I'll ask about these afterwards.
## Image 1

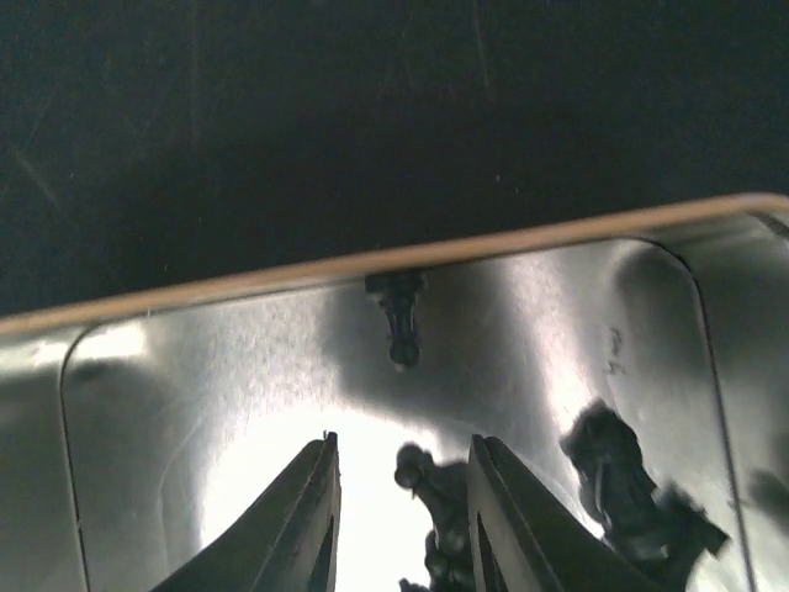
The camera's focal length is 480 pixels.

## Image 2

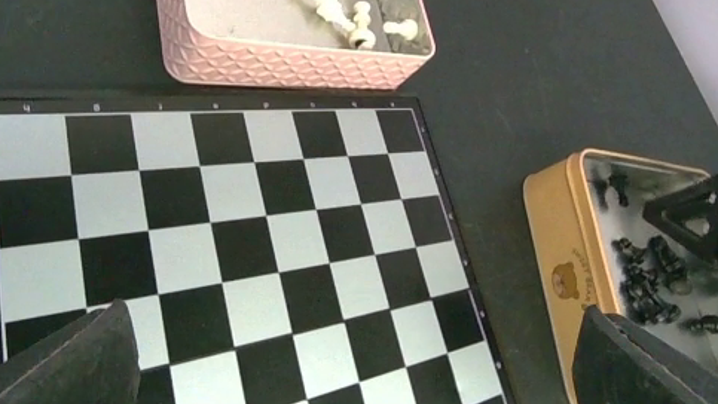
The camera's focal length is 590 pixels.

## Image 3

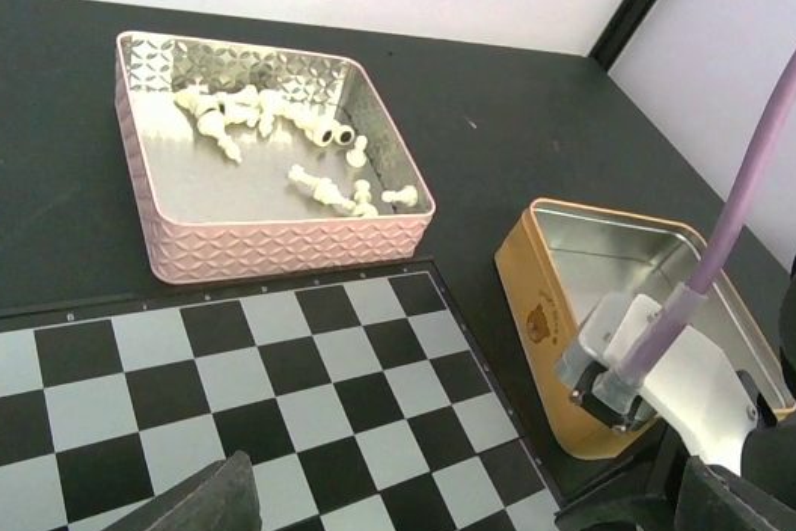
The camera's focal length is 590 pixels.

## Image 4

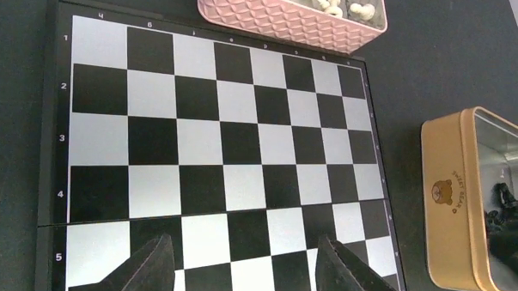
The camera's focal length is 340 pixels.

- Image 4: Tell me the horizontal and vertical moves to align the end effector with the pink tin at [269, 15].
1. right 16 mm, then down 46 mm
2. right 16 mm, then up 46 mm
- 2
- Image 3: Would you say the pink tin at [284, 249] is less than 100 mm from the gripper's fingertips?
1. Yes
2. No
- 2
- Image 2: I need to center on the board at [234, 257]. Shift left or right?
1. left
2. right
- 1
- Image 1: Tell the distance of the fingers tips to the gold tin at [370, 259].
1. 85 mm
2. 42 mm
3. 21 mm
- 2
